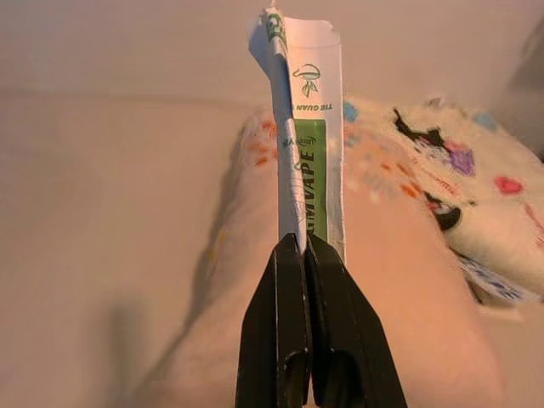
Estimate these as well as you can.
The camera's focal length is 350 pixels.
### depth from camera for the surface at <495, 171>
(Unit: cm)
about 94.5 cm

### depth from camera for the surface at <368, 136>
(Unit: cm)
about 67.6 cm

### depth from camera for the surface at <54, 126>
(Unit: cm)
about 79.3 cm

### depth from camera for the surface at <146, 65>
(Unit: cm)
about 86.0 cm

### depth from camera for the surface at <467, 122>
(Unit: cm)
about 108.4 cm

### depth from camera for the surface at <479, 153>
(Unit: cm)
about 99.4 cm

